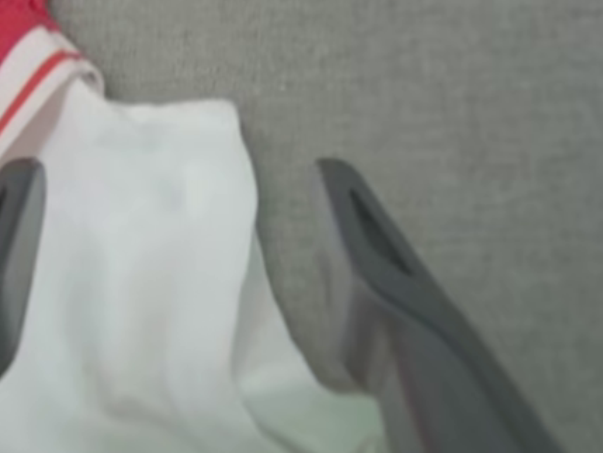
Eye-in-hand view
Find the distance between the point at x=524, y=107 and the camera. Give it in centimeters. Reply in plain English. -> The point at x=524, y=107 has a depth from the camera of 17.1 cm.
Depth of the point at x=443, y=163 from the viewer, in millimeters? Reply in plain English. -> The point at x=443, y=163 has a depth from the camera of 168 mm.
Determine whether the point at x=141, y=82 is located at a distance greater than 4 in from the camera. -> Yes
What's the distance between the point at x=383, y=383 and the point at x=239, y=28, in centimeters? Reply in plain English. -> Taking depth into account, the point at x=383, y=383 and the point at x=239, y=28 are 11.7 cm apart.
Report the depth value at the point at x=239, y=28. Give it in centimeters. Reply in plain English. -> From the lens, the point at x=239, y=28 is about 17.7 cm away.
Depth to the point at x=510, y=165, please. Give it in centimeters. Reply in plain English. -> From the viewpoint of this photo, the point at x=510, y=165 is 16.8 cm away.
